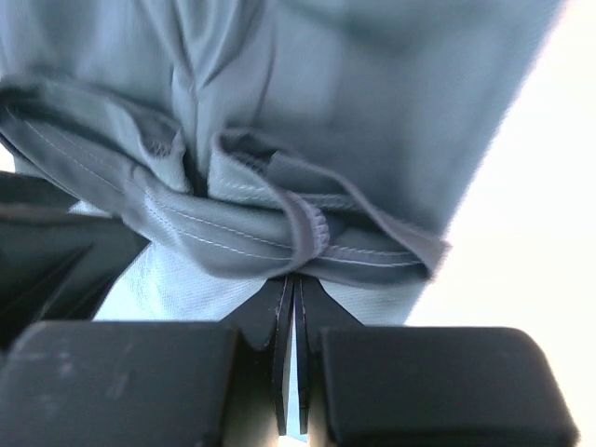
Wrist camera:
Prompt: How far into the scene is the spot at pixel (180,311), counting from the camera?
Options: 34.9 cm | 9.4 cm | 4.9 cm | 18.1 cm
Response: 18.1 cm

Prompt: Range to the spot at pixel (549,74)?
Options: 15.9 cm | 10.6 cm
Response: 10.6 cm

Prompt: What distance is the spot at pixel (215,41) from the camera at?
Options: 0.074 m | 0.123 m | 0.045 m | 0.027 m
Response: 0.123 m

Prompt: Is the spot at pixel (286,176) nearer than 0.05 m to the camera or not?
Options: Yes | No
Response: No

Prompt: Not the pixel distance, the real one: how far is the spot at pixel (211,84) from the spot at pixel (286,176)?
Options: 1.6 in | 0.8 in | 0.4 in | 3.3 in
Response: 1.6 in

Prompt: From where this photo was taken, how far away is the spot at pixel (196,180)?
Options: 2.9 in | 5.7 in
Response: 5.7 in

